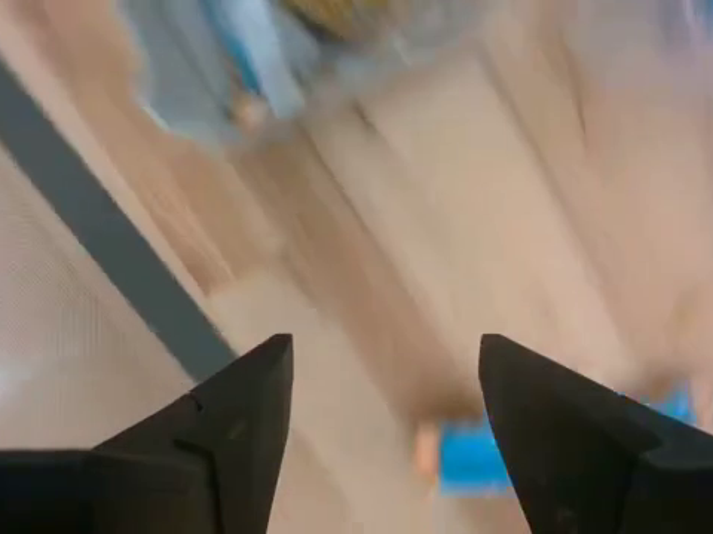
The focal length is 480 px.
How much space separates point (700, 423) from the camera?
0.767 feet

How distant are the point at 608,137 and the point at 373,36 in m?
0.110

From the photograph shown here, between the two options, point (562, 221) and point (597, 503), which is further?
point (562, 221)

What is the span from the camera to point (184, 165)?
0.215 metres

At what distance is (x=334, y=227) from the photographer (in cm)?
22.0

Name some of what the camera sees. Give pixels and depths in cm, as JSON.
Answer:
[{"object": "blue bar", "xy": [482, 454], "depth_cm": 21.1}]

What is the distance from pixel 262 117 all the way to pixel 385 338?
0.370 feet

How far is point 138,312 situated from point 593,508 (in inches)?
8.09

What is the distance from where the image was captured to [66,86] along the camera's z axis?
0.208 m

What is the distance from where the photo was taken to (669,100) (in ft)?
0.687

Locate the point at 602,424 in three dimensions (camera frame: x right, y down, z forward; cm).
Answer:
(3.3, 2.1, 6.6)

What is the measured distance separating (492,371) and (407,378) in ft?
0.438

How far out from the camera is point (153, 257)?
0.715 ft

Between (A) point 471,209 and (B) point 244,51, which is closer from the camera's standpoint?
(B) point 244,51

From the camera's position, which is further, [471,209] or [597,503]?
[471,209]

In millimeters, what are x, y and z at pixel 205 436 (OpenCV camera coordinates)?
(-19, 22, 61)

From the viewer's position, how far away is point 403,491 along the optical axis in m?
0.238

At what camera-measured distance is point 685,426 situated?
6.6 centimetres
